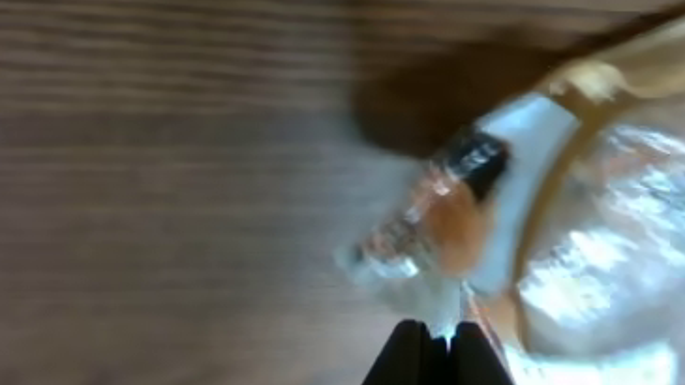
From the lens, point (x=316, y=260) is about 0.175 m away.
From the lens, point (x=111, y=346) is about 0.200 m away.
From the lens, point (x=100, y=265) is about 0.180 m away.
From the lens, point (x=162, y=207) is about 0.167 m away.
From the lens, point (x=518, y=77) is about 0.138 m away.
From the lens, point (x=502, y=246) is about 0.120 m away.
